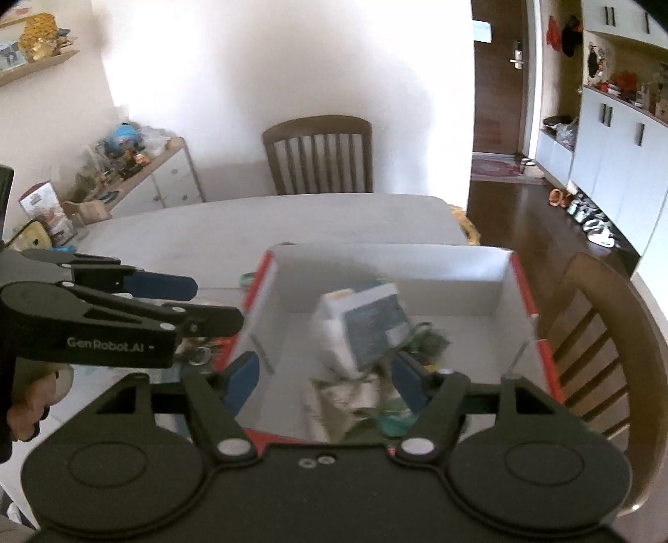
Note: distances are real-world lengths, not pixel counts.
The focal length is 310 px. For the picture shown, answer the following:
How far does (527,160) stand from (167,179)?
2829 millimetres

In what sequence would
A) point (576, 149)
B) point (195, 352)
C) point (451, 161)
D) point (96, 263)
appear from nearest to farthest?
point (96, 263) < point (195, 352) < point (451, 161) < point (576, 149)

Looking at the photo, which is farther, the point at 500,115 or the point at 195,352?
the point at 500,115

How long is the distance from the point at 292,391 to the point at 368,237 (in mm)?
301

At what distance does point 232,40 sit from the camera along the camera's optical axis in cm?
91.8

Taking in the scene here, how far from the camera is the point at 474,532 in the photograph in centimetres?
3.3

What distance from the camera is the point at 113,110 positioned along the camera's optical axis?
107.7 centimetres

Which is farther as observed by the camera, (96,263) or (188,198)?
(188,198)

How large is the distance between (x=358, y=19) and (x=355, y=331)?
117.9cm

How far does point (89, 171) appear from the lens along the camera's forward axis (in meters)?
0.92

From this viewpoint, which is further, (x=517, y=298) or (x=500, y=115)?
(x=500, y=115)

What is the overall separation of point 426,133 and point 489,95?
1.80 metres

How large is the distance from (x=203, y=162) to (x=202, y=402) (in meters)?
1.50

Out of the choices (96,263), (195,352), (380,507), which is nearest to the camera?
(380,507)

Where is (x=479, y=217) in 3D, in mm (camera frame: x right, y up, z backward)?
(1013, 450, -1855)

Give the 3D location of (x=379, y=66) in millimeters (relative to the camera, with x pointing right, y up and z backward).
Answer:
(205, 844, -973)

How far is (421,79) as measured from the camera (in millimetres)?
986

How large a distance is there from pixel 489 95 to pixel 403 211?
2.58 m

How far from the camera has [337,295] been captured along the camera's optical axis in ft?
0.95

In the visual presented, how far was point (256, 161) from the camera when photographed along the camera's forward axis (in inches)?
51.42

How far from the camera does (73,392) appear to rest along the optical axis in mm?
352

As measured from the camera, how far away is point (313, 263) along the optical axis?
14.10 inches

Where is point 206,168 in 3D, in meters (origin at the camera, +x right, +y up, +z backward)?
(-0.573, 0.560, -1.337)
